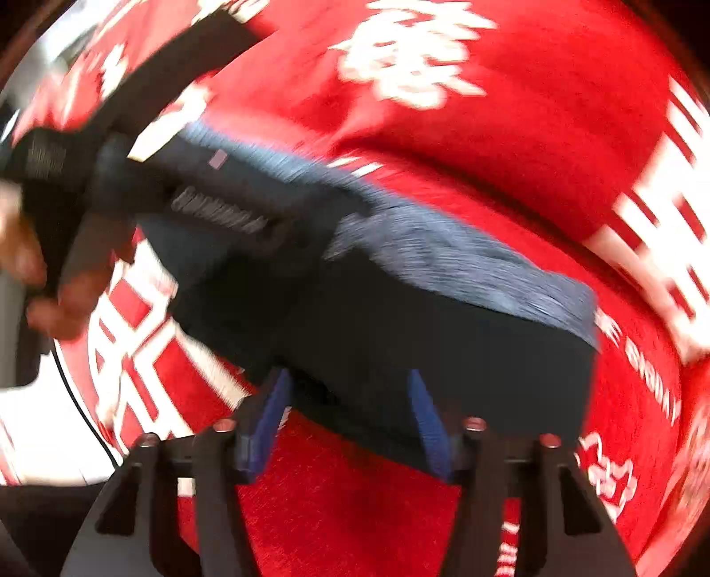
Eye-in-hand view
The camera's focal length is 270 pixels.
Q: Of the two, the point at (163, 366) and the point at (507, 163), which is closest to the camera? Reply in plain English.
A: Between the point at (507, 163) and the point at (163, 366), the nearer to the camera turns out to be the point at (163, 366).
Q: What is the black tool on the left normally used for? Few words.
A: Grasping and moving objects
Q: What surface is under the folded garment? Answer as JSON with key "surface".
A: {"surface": "red fabric with white printed characters"}
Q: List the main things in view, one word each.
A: Garment, fabric, gripper, hand
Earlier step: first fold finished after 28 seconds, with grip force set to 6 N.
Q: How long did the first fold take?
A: The first fold took 28 seconds.
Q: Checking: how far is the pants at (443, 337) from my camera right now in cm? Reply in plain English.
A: Looking through the camera, the pants at (443, 337) is about 20.0 centimetres away.
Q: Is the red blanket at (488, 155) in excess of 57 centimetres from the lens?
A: no
